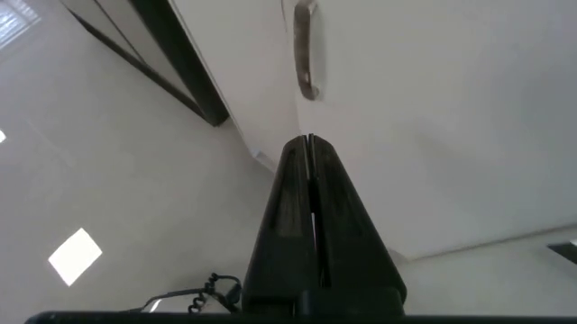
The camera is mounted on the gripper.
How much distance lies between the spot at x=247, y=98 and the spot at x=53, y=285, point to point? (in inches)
35.8
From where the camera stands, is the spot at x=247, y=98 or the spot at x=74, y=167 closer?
spot at x=247, y=98
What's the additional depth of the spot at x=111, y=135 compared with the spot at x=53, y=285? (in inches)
5.7
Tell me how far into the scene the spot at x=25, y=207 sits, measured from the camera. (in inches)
40.5
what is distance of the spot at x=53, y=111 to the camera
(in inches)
44.9
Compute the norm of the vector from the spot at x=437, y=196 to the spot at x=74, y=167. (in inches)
46.1
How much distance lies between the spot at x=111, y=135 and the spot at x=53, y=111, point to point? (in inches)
11.5
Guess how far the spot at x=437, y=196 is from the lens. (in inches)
16.0
